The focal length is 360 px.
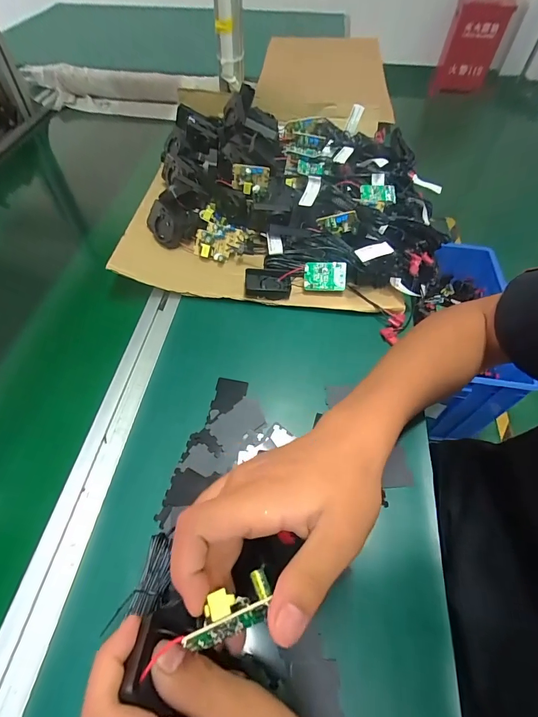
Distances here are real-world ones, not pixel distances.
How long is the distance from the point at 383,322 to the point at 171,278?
0.279 m

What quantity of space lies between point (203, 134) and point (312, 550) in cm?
61.7

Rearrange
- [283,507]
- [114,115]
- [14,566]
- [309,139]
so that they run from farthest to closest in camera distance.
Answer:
[14,566]
[114,115]
[309,139]
[283,507]

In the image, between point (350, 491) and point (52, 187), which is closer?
point (350, 491)

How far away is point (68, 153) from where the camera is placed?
84.4 cm

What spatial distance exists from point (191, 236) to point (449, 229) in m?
1.638

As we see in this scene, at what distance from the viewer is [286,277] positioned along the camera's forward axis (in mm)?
480

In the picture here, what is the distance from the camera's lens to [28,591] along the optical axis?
0.947 ft

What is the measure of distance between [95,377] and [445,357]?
1.032 m

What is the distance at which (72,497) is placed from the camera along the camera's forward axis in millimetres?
335

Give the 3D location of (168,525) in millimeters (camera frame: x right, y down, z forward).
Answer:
(-87, 143, 315)

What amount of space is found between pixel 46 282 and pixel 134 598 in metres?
0.879

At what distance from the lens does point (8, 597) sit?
0.908 m

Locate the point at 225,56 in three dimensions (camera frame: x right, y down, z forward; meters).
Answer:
(-0.071, -0.493, 0.580)

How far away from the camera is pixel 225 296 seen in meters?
0.471

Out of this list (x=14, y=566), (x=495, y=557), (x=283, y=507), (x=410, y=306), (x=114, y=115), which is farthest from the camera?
(x=14, y=566)

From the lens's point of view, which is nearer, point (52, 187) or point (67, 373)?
point (52, 187)

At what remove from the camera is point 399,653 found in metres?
0.291

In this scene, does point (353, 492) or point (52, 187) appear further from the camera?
point (52, 187)

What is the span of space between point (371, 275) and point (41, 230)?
2.566 ft

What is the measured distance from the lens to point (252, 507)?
0.202 meters

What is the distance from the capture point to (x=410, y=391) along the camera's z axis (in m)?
0.312

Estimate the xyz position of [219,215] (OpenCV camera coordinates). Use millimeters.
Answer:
(-74, -215, 538)
